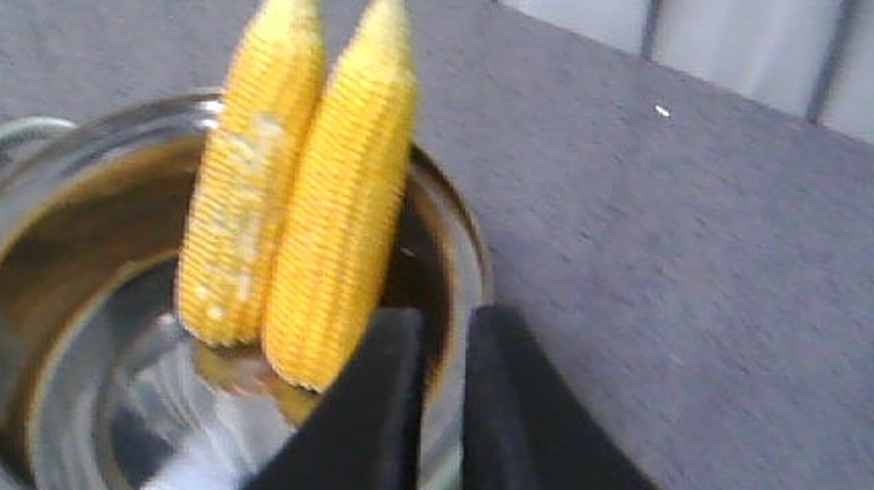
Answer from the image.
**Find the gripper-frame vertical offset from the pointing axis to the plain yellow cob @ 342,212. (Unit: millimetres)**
120 mm down

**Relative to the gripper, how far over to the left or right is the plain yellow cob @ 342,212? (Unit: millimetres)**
42 mm to the left

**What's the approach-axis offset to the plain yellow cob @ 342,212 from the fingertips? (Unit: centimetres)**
29.6 cm

